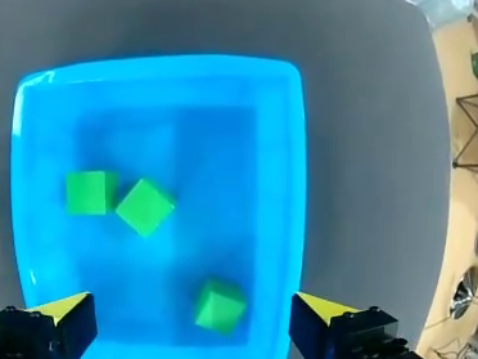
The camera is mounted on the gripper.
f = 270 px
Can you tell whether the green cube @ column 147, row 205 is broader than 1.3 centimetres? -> Yes
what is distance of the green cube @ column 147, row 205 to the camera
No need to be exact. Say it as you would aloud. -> Seventeen centimetres
